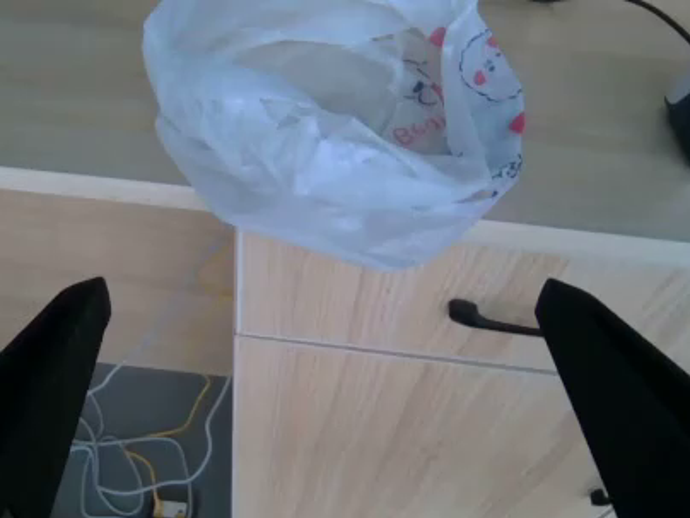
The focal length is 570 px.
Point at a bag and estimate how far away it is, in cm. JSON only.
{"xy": [328, 118], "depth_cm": 28.5}
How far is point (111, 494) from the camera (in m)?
1.174
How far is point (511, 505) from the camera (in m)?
0.658
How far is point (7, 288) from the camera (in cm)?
117.7
